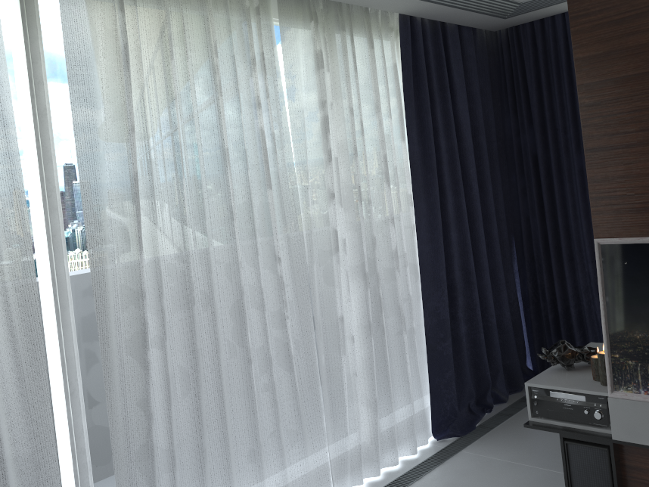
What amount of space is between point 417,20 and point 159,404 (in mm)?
2677

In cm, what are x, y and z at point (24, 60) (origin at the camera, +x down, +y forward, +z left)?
(-69, 252, 114)

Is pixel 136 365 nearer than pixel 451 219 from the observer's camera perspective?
Yes

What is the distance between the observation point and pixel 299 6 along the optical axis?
3.37m

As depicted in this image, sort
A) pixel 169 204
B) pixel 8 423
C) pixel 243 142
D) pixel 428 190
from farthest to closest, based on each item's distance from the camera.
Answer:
pixel 428 190, pixel 243 142, pixel 169 204, pixel 8 423

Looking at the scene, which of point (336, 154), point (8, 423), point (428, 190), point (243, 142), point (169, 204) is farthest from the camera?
point (428, 190)

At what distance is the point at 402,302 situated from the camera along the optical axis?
382cm

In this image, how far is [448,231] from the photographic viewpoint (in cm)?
420

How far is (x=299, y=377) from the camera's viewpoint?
10.9 feet

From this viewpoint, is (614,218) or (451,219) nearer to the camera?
(614,218)

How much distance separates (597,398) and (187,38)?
2.47m

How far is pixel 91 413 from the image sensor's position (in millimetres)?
2777

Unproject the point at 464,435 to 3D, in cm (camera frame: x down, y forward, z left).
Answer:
(114, 408, -84)

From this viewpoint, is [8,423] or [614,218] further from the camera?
[614,218]

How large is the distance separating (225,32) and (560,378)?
233cm

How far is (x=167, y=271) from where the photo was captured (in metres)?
2.82

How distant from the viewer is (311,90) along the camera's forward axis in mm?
3403

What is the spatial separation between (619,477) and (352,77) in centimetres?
236

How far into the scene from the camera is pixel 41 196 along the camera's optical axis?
8.38 feet

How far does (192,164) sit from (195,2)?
2.37 ft

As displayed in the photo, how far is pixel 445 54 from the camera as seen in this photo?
4.29 m

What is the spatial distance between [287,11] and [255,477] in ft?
7.27

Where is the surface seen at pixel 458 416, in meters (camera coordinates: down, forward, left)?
(1.06, 4.19, -0.82)
